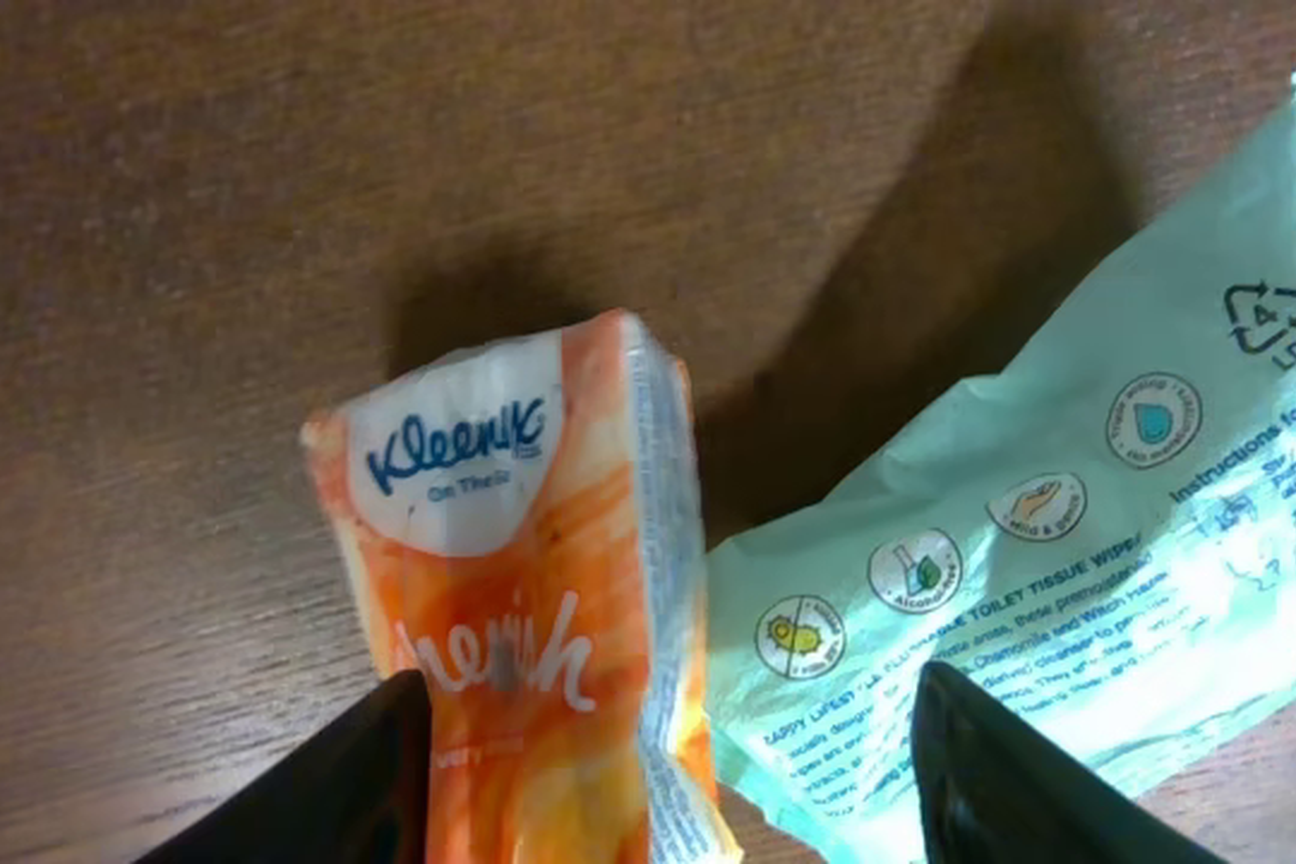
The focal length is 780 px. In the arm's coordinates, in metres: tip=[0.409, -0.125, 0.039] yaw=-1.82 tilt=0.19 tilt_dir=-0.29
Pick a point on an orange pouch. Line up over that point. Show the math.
Orange pouch: pixel (510, 481)
Going straight down, the gripper lands at: (670, 709)
Error right in the picture ≈ -0.021 m
Error up in the picture ≈ 0.026 m
Picture right, in the arm's axes = (cos(yaw), sin(yaw)) = (cos(-1.82), sin(-1.82)) = (-0.247, -0.969)
Picture up, in the arm's axes = (-sin(yaw), cos(yaw)) = (0.969, -0.247)
Move = error right × picture right + error up × picture up = -0.021 × (-0.247, -0.969) + 0.026 × (0.969, -0.247) = (0.030, 0.014) m
New position = tip + move = (0.409, -0.125) + (0.030, 0.014) = (0.439, -0.111) m
Length of the move = √(0.030² + 0.014²) = 0.033 m
Lined up before the move (within 0.02 m)? 0.033 ≥ 0.02, so no
